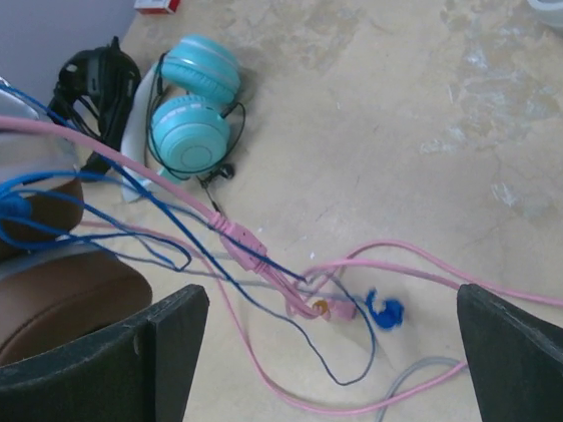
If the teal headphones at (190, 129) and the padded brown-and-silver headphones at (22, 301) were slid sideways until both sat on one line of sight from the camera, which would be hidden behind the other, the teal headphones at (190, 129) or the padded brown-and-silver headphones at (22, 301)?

The teal headphones

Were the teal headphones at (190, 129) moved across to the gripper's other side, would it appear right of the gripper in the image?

Yes

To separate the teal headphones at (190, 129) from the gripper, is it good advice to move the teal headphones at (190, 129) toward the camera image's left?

Yes

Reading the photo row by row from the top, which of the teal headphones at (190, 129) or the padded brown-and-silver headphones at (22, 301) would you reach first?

The teal headphones

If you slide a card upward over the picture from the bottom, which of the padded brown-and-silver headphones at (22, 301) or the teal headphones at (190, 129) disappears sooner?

The padded brown-and-silver headphones

